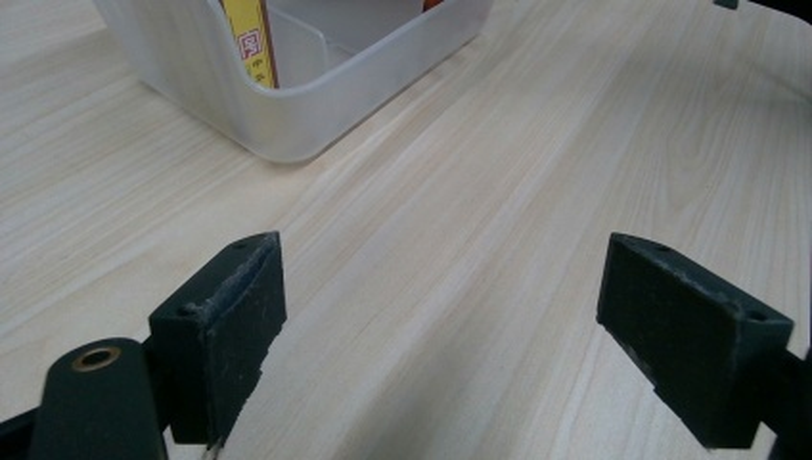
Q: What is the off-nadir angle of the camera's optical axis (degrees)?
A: 37
